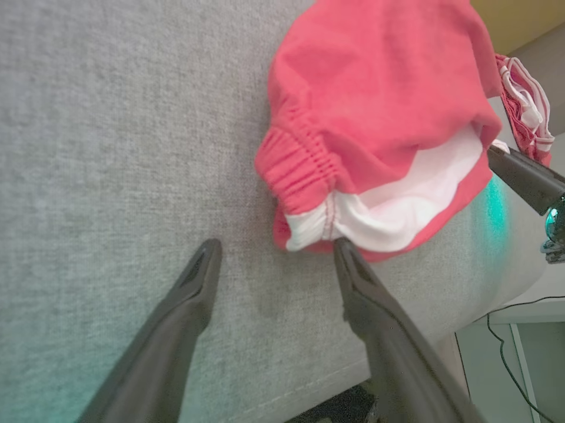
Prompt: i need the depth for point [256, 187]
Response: 4.4 inches

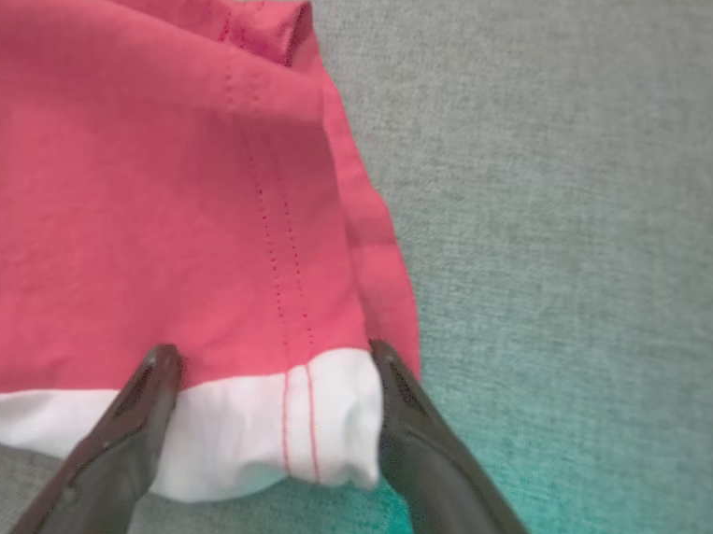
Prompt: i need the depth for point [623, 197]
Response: 4.8 inches

